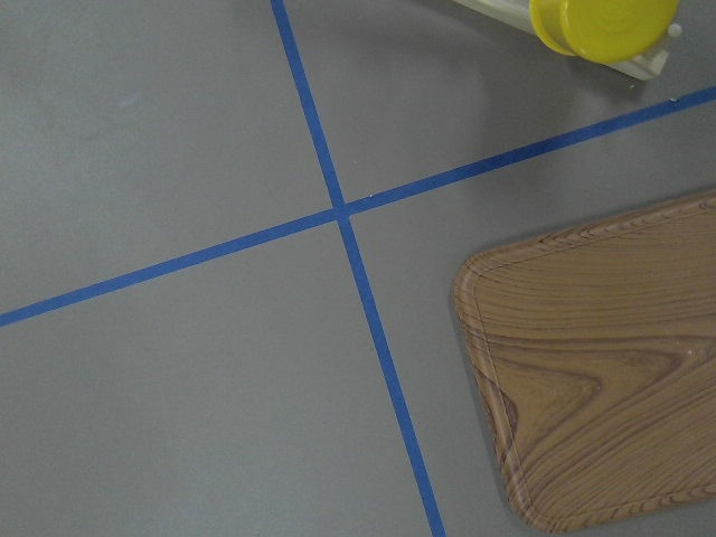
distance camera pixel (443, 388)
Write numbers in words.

Forty-one centimetres

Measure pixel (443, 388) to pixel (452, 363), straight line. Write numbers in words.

Two centimetres

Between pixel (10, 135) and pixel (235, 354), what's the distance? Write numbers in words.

Twenty-seven centimetres

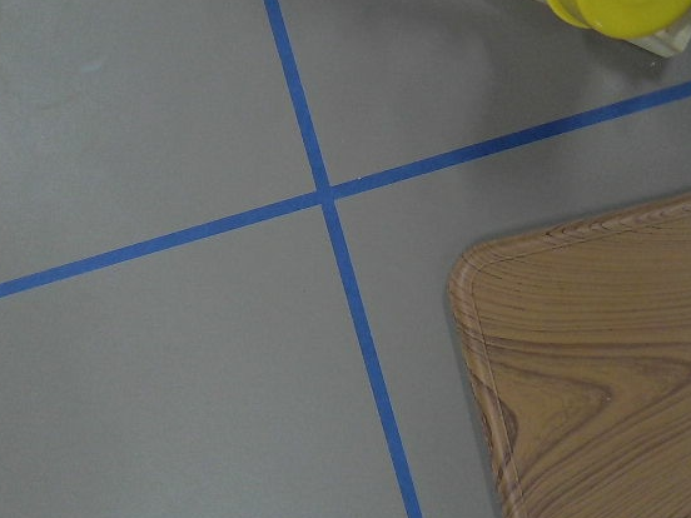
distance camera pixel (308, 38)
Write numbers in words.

Forty-two centimetres

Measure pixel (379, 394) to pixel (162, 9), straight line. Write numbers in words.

Thirty-two centimetres

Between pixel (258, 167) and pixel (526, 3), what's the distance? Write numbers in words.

Twenty-two centimetres

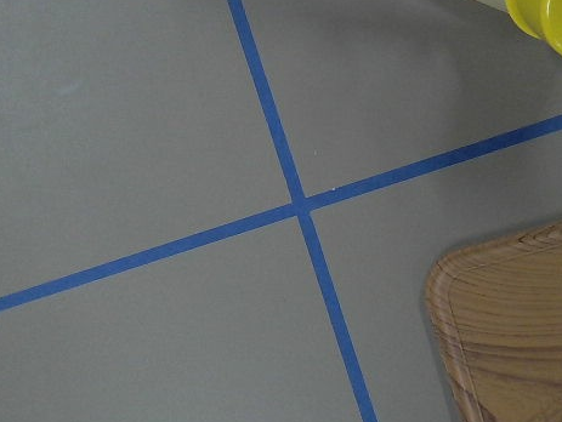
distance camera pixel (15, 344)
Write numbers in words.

Forty-five centimetres

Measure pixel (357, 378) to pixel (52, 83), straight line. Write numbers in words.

Thirty-two centimetres

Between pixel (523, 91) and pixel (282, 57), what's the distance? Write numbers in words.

Eighteen centimetres

